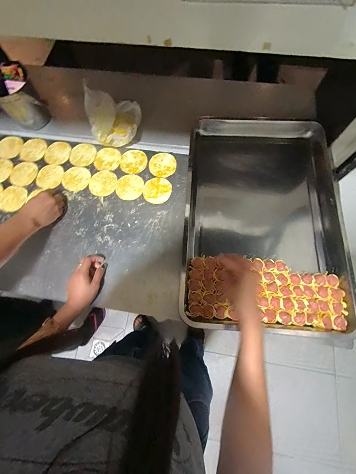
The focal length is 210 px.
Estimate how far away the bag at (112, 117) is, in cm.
66.0
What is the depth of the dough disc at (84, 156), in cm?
67.1
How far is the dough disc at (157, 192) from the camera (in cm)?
62.4
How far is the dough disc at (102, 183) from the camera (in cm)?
63.5
